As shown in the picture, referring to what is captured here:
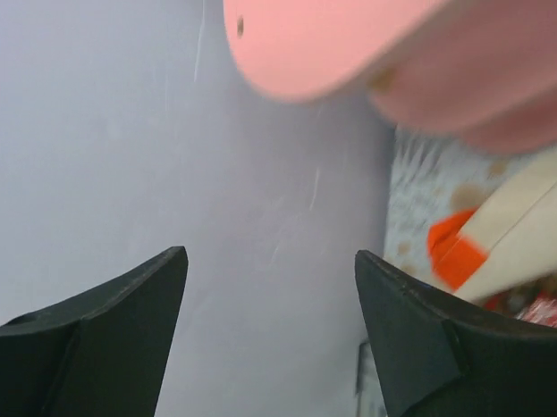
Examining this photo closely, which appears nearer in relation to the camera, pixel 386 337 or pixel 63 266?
pixel 386 337

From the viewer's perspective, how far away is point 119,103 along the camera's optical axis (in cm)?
31.4

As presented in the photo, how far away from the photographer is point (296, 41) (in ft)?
0.67

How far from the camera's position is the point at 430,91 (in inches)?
12.30

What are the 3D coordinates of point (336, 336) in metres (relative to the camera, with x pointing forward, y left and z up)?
(0.539, -0.090, -0.197)

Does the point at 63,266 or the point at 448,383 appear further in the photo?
the point at 63,266

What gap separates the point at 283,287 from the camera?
46.0cm

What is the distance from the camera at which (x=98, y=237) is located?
311 mm

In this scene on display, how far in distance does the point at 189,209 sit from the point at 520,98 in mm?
303

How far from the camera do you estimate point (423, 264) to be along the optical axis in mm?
515

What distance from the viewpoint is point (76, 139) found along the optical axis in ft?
0.96

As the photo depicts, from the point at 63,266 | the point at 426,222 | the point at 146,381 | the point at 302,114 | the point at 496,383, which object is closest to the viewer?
the point at 496,383

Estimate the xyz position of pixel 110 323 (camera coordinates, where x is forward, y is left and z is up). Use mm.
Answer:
(80, 39, -27)

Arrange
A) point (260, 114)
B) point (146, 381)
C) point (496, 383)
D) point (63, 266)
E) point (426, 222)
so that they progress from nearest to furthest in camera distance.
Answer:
1. point (496, 383)
2. point (146, 381)
3. point (63, 266)
4. point (260, 114)
5. point (426, 222)

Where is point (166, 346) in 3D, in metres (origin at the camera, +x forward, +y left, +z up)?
(0.123, 0.040, -0.049)

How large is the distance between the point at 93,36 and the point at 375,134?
40.5cm

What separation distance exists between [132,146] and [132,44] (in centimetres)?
9.3

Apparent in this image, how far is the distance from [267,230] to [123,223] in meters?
0.17

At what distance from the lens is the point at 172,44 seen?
0.34m

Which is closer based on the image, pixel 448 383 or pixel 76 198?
pixel 448 383

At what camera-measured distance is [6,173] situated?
265mm

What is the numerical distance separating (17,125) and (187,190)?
15.2 centimetres

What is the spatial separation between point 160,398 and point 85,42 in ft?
1.15
